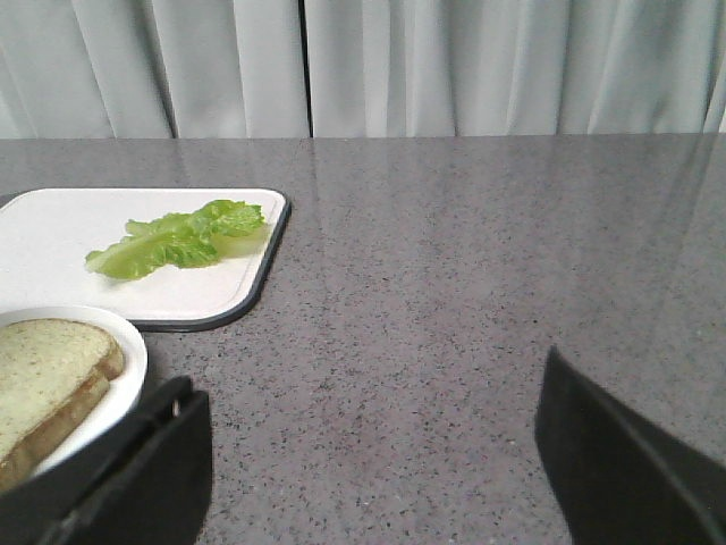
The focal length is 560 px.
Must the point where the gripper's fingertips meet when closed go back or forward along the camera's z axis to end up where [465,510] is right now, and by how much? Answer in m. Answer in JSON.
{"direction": "forward", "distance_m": 0.176}

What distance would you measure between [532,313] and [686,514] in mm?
379

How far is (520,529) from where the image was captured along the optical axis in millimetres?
283

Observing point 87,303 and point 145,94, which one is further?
point 145,94

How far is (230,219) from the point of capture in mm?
515

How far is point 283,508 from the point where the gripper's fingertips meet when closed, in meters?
0.211

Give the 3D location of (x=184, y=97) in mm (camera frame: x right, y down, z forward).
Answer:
(-239, -221, 767)

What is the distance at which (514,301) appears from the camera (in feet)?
1.461

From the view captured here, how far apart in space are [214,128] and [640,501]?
0.791 meters

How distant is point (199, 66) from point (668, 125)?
63.5cm

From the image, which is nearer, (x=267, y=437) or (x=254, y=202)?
(x=267, y=437)

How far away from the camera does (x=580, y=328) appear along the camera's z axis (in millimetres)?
414

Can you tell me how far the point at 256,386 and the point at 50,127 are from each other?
0.625 meters

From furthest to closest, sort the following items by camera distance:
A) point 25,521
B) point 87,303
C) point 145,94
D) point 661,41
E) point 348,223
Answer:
point 145,94, point 661,41, point 348,223, point 87,303, point 25,521

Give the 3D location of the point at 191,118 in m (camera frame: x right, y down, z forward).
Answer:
(-0.236, -0.197, 0.785)

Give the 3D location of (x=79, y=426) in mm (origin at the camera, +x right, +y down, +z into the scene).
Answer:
(-169, 101, 341)

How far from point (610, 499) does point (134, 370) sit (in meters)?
0.341

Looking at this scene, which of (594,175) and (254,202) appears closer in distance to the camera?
(254,202)

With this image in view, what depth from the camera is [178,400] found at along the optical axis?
0.101 meters

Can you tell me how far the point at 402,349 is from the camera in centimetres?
40.0

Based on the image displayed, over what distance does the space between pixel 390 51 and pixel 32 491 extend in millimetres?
714

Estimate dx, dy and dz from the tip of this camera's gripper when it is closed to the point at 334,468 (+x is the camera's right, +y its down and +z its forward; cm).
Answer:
(-1.7, 8.6, 20.0)

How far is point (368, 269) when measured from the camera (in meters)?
0.493

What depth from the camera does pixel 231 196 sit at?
2.010 feet

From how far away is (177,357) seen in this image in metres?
0.401

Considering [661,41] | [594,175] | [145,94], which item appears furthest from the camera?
[145,94]

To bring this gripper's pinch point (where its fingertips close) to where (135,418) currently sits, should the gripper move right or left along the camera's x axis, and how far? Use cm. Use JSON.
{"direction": "left", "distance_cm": 4.0}
